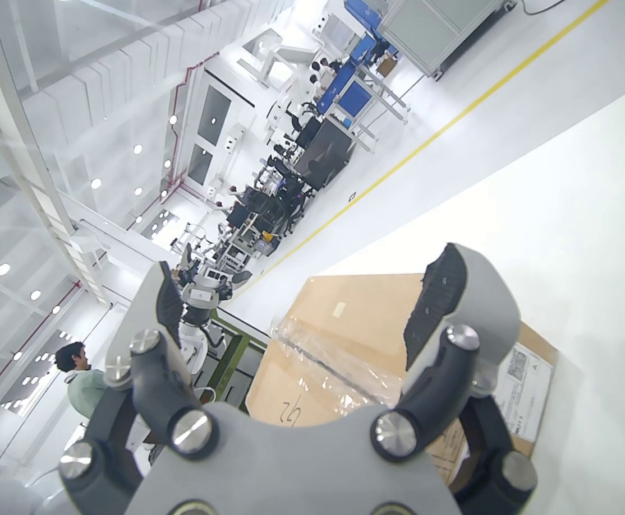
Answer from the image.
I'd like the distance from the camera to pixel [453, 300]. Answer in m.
0.08
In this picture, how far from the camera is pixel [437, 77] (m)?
2.93
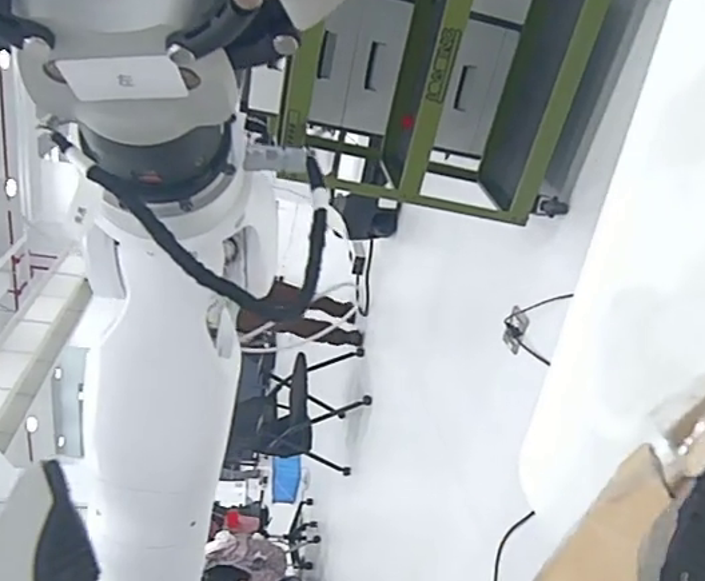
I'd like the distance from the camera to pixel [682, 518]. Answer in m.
0.09
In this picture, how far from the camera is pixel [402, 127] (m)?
1.74
